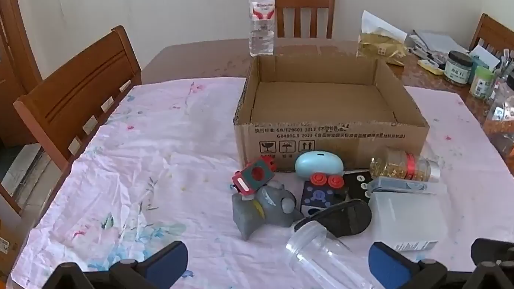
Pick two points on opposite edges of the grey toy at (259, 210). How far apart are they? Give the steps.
True size: about 7.1 cm
Edge pixels: (233, 220), (295, 198)
Apparent size = sqrt((295 - 233)^2 + (220 - 198)^2) = 66 px
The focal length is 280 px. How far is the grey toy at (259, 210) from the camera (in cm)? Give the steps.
Distance = focal length * true size / apparent size = 280 * 7.1 / 66 = 30.1 cm
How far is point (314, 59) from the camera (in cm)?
49.7
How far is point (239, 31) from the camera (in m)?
1.335
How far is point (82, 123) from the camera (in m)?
0.513
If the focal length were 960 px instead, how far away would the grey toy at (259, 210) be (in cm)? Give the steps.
Distance = focal length * true size / apparent size = 960 * 7.1 / 66 = 103.3 cm
